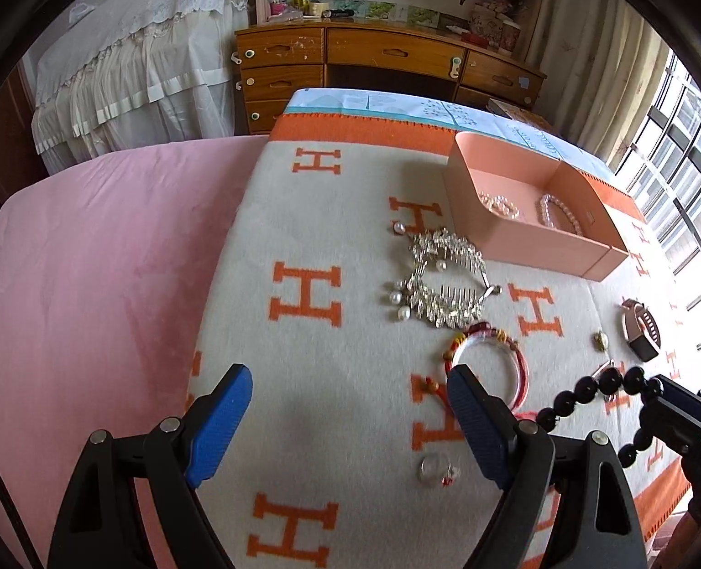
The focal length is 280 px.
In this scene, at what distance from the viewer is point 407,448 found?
0.135m

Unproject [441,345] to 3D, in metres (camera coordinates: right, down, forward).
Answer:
(0.057, 0.038, 0.168)

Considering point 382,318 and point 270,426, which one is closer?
point 270,426

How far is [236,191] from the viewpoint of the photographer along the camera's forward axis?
0.412 m

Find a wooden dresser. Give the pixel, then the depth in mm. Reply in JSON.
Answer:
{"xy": [384, 62], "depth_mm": 777}

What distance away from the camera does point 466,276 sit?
196 mm

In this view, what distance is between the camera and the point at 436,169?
26.4 cm

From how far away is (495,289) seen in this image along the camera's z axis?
0.616 feet

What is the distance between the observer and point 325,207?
224 millimetres

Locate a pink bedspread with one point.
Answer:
[96, 267]

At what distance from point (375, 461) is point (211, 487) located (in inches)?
3.80

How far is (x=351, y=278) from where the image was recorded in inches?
7.48

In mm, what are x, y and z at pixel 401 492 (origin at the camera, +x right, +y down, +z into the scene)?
(29, 113, 121)

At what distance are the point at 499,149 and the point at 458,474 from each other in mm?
292

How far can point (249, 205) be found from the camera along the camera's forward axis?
0.733 ft

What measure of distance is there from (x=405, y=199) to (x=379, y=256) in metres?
0.071

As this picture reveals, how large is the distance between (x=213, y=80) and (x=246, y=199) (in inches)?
40.87

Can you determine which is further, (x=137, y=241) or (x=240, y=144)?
(x=240, y=144)

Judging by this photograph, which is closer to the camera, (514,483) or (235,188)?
(514,483)
